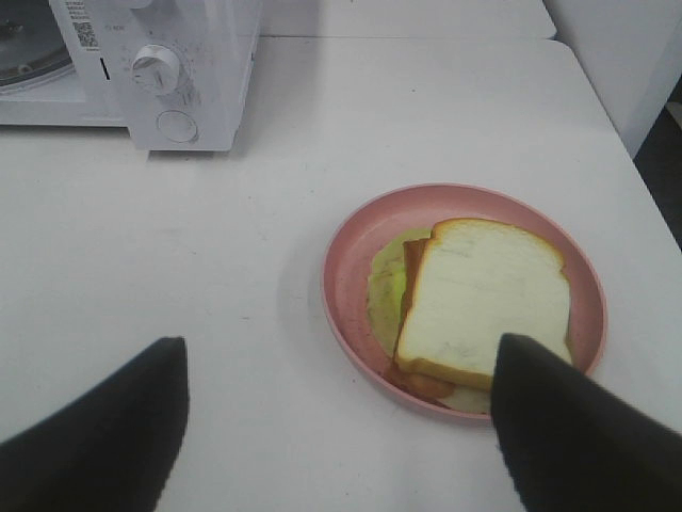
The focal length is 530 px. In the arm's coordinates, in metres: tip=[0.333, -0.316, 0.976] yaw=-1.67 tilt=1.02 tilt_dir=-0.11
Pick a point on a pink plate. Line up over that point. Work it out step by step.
Pink plate: at (416, 207)
Going straight down, the gripper lands: below the picture
Gap right in the picture ≈ 0.077 m
Gap up in the picture ≈ 0.253 m
Picture right, in the arm's axes = (cos(yaw), sin(yaw)) = (cos(-1.67), sin(-1.67)) = (-0.099, -0.995)
Picture up, in the arm's axes = (-sin(yaw), cos(yaw)) = (0.995, -0.099)
Move = gap right × picture right + gap up × picture up = 0.077 × (-0.099, -0.995) + 0.253 × (0.995, -0.099) = (0.244, -0.102) m
Target = tip + move = (0.333, -0.316) + (0.244, -0.102) = (0.577, -0.418) m
Distance to move = √(0.244² + (-0.102)²) = 0.264 m
Lined up to begin with (within 0.02 m)? 0.264 ≥ 0.02, so no
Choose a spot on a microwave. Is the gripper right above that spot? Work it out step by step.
Microwave: at (157, 68)
Going straight down, the gripper lands: below the picture
Gap right in the picture ≈ -0.137 m
Gap up in the picture ≈ 0.319 m
Picture right, in the arm's axes = (cos(yaw), sin(yaw)) = (cos(-1.67), sin(-1.67)) = (-0.099, -0.995)
Picture up, in the arm's axes = (-sin(yaw), cos(yaw)) = (0.995, -0.099)
Move = gap right × picture right + gap up × picture up = -0.137 × (-0.099, -0.995) + 0.319 × (0.995, -0.099) = (0.331, 0.105) m
Target = tip + move = (0.333, -0.316) + (0.331, 0.105) = (0.664, -0.211) m
Distance to move = √(0.331² + 0.105²) = 0.347 m
Lined up (within 0.02 m)? 0.347 ≥ 0.02, so no
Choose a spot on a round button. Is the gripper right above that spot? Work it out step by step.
Round button: at (176, 125)
Going straight down, the gripper lands: below the picture
Gap right in the picture ≈ -0.138 m
Gap up in the picture ≈ 0.331 m
Picture right, in the arm's axes = (cos(yaw), sin(yaw)) = (cos(-1.67), sin(-1.67)) = (-0.099, -0.995)
Picture up, in the arm's axes = (-sin(yaw), cos(yaw)) = (0.995, -0.099)
Move = gap right × picture right + gap up × picture up = -0.138 × (-0.099, -0.995) + 0.331 × (0.995, -0.099) = (0.343, 0.105) m
Target = tip + move = (0.333, -0.316) + (0.343, 0.105) = (0.676, -0.211) m
Distance to move = √(0.343² + 0.105²) = 0.359 m
Lined up (within 0.02 m)? 0.359 ≥ 0.02, so no
